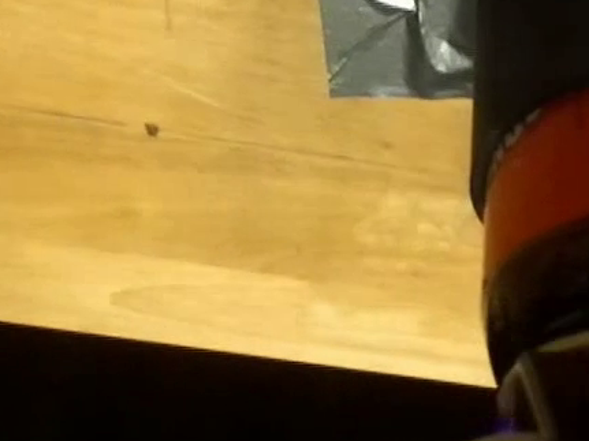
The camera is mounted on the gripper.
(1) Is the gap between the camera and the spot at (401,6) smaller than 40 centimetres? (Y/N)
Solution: Y
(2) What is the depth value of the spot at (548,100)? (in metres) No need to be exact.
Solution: 0.21 metres
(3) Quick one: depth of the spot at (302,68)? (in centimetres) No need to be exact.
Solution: 31 centimetres
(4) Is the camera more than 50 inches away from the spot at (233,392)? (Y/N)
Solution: N
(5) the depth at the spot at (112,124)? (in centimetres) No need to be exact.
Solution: 34 centimetres
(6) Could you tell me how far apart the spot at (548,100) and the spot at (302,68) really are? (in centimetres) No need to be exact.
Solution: 11 centimetres
